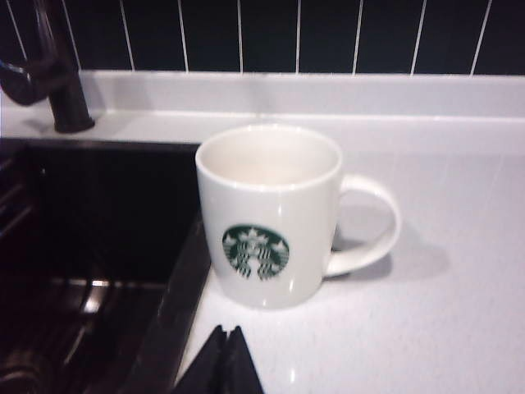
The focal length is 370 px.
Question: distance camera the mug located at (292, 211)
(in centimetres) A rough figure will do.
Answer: 19 cm

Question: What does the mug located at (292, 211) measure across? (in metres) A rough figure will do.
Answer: 0.11 m

